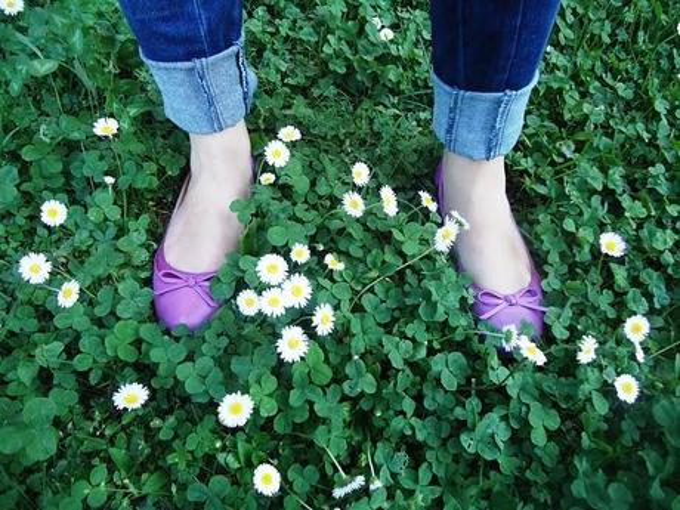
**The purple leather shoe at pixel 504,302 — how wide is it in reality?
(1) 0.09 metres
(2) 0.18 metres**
1

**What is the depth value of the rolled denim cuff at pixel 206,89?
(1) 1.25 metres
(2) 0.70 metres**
1

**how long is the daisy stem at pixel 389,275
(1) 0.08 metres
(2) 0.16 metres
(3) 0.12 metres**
3

